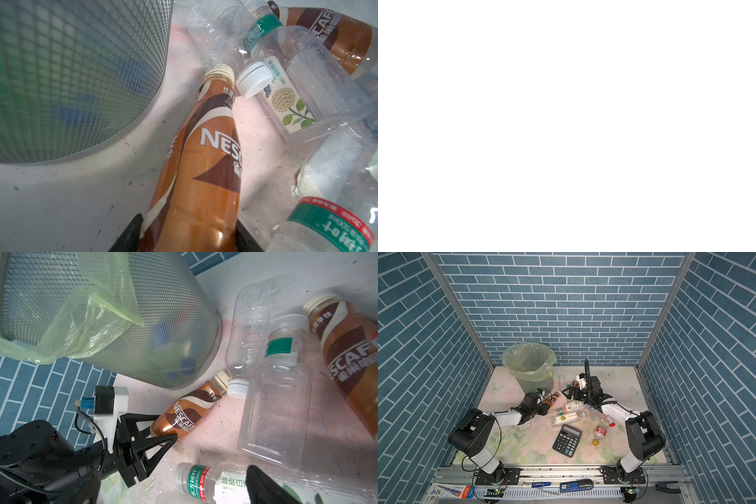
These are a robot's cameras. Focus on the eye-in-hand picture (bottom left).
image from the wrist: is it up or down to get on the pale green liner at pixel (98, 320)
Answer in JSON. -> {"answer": "up"}
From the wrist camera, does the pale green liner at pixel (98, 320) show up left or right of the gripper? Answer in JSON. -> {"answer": "left"}
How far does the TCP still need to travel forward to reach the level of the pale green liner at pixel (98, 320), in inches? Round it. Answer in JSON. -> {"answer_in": 4}
